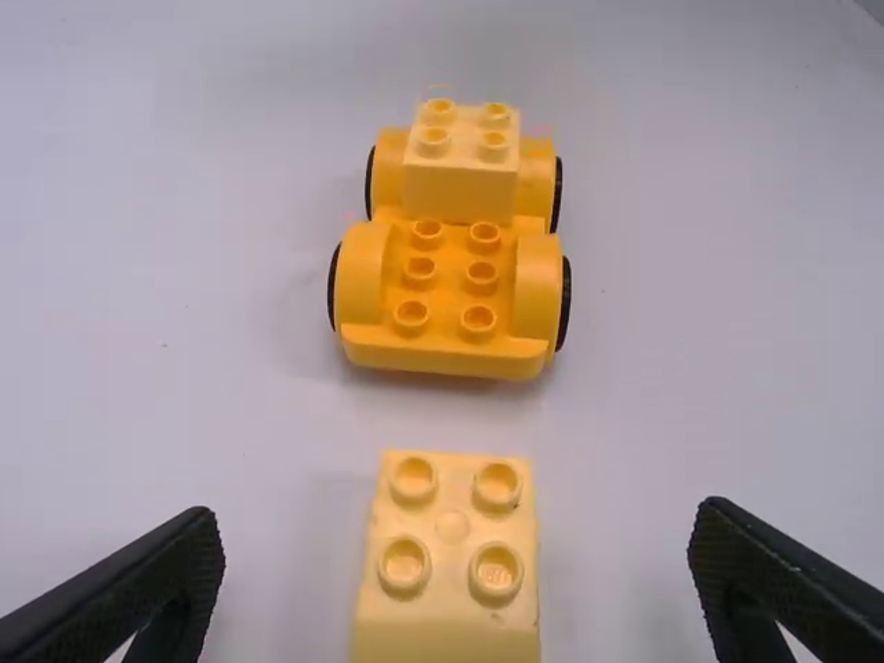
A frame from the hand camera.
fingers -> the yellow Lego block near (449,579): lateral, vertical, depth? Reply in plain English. 1 mm left, 8 mm down and 3 mm back to reach the yellow Lego block near (449,579).
